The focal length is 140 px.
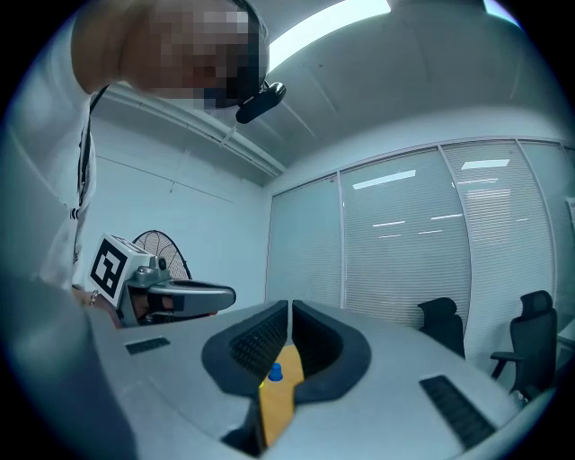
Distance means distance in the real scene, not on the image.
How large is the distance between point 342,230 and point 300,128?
6.422 feet

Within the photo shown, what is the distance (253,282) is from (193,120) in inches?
86.52

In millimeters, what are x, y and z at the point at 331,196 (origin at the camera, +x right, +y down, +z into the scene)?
(471, -405, 1452)

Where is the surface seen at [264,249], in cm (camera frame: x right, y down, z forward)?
(-37.6, 25.2, 196.5)

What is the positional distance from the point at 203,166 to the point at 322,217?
1726mm

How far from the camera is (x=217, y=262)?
154.8cm

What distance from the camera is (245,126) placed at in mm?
1794

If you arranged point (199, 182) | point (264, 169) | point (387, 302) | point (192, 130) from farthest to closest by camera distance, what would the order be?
point (264, 169) → point (199, 182) → point (192, 130) → point (387, 302)

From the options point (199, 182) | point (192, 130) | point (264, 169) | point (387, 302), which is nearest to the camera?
point (387, 302)

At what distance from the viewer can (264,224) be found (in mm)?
2076

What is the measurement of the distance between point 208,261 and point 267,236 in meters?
0.870

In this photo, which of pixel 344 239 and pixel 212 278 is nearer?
pixel 344 239

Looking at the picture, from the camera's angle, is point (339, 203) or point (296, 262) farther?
point (296, 262)

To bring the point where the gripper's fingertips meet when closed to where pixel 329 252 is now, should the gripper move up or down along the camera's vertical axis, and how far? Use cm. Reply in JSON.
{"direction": "down", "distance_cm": 16.0}

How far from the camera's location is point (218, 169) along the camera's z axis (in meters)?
1.726

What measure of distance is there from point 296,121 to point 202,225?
7.160 feet

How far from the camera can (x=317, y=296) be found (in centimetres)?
133.0

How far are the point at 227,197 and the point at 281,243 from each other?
3.292 feet

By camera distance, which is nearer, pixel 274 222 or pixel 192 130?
pixel 192 130

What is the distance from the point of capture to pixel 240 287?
1.684 metres

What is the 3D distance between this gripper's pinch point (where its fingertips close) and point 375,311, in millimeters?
1284

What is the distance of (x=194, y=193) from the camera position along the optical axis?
1.456 meters

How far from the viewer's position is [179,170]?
1.328m

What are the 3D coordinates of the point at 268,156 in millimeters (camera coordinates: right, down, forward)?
(-311, -1076, 1761)

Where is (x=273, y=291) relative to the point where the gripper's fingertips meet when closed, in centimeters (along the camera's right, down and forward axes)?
(-21.5, 74.8, 162.3)

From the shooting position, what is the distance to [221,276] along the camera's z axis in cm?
154.8

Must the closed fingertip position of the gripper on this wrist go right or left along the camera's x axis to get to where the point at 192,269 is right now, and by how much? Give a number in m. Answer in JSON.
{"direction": "left", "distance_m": 1.111}
